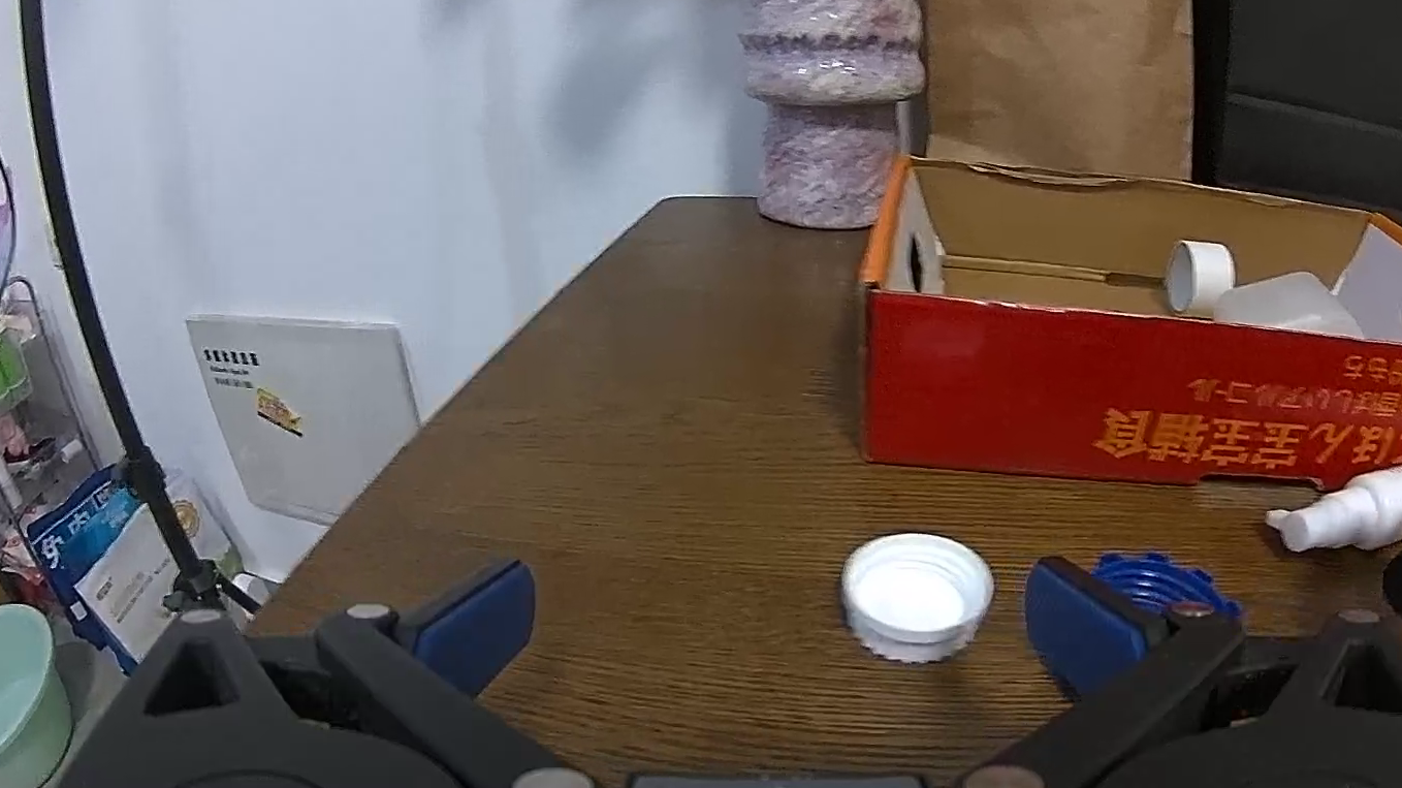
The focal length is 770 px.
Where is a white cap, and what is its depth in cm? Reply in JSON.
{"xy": [917, 608], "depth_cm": 20.2}
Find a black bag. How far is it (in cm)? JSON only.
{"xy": [1343, 14], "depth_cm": 40.4}
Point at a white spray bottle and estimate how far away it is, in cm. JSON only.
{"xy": [1352, 511], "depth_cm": 21.4}
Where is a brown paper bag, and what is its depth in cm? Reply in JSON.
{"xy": [1053, 27], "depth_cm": 50.2}
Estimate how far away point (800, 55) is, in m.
0.49
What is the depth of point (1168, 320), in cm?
23.7
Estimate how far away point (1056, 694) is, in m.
0.19
